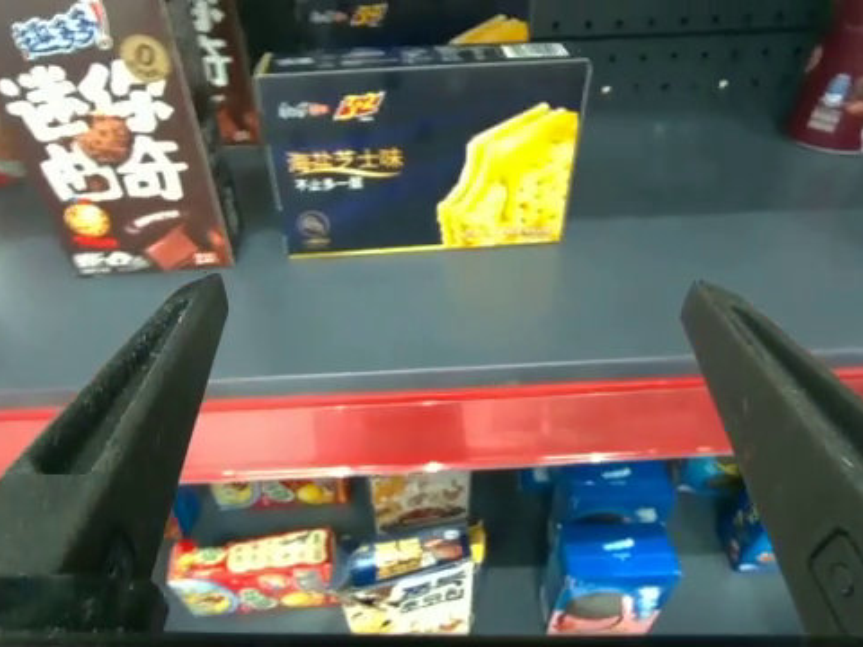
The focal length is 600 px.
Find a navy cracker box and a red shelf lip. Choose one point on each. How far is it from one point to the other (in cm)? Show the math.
Navy cracker box: at (421, 135), depth: about 29.4 cm
Red shelf lip: at (482, 428), depth: about 27.1 cm
Difference across the image: about 14.3 cm
Depth difference = 29.4 - 27.1 = 2.3 cm
Straight-line distance = sqrt(difference across the image^2 + depth difference^2) = sqrt(14.3^2 + 2.3^2) = 14.5 cm
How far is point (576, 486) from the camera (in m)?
0.544
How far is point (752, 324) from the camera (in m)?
0.107
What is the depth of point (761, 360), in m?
0.098
